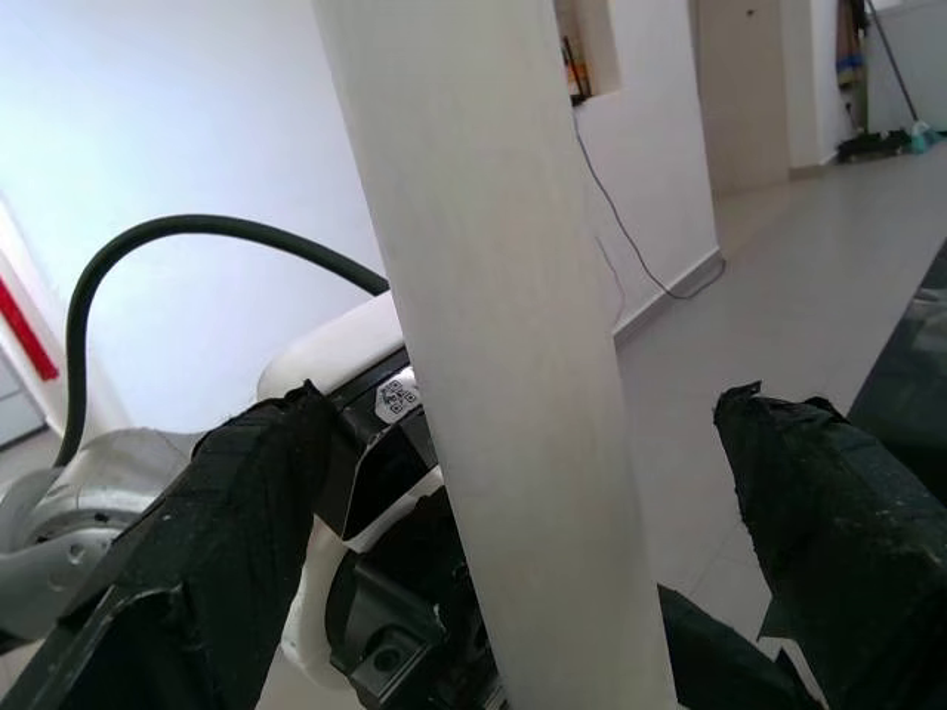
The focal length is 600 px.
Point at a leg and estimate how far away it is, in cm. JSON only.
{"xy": [503, 339], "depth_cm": 7.7}
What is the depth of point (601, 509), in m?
0.09
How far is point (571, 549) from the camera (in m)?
0.09
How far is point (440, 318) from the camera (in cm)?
7.8
